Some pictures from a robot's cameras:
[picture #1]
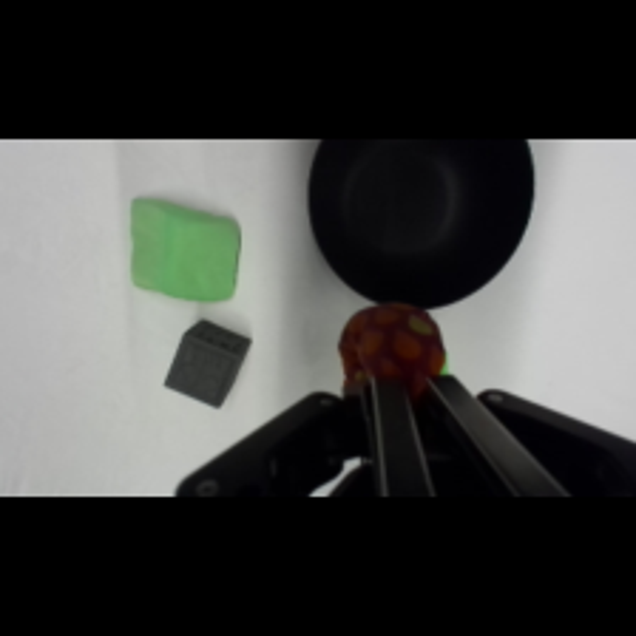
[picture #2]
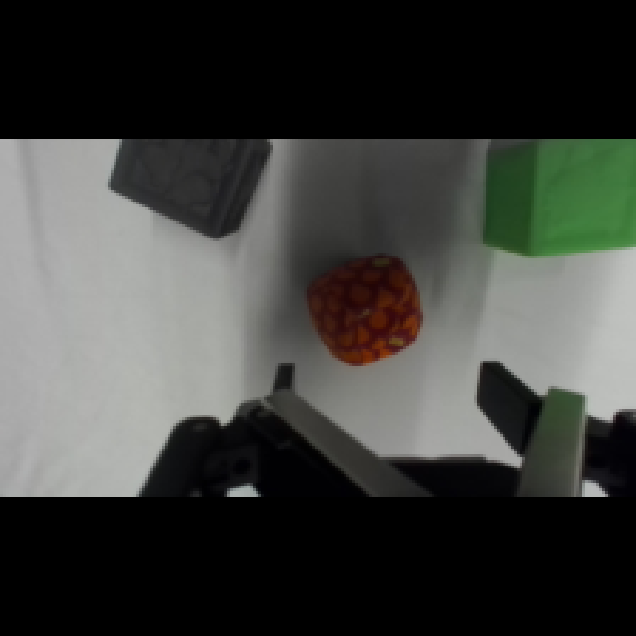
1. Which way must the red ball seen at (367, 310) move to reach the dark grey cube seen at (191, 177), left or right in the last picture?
left
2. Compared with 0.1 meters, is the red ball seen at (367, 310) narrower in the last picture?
yes
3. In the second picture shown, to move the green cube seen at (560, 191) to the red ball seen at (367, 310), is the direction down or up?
down
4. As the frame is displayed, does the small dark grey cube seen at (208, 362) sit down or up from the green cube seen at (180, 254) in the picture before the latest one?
down
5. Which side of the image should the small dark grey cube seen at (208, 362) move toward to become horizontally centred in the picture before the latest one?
right
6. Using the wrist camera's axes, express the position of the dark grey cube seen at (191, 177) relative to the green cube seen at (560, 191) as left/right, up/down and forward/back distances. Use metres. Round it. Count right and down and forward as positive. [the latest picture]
-0.18, 0.00, -0.01
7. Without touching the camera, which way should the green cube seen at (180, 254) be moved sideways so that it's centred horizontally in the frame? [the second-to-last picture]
right
